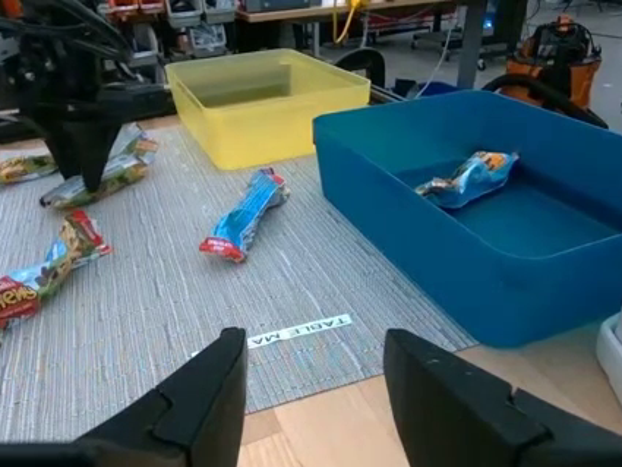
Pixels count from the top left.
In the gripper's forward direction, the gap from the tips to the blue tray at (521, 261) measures 118 mm.
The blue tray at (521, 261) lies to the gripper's right.
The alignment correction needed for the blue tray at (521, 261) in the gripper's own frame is 109 mm to the right and 21 mm down.
